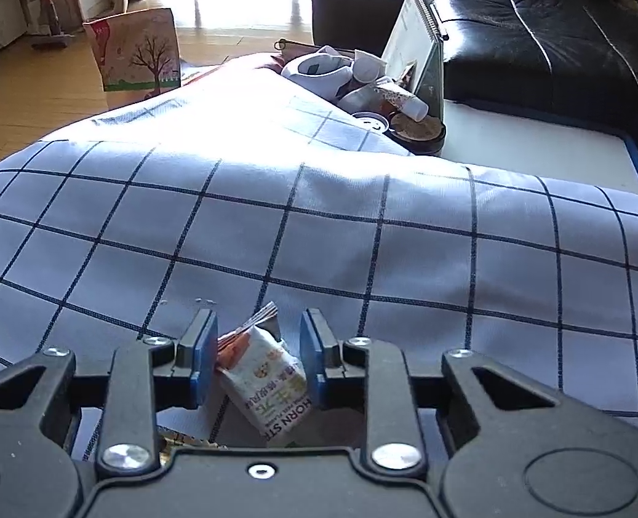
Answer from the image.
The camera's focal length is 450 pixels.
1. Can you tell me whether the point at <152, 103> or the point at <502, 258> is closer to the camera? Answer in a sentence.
That would be the point at <502, 258>.
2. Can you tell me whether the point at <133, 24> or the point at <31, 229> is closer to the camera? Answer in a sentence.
That would be the point at <31, 229>.
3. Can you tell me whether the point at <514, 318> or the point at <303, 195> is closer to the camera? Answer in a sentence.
That would be the point at <514, 318>.
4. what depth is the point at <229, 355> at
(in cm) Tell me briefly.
About 12 cm from the camera.
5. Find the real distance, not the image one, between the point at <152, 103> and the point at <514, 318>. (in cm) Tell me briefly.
32 cm or so.
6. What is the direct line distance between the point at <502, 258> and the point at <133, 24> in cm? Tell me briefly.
About 61 cm.
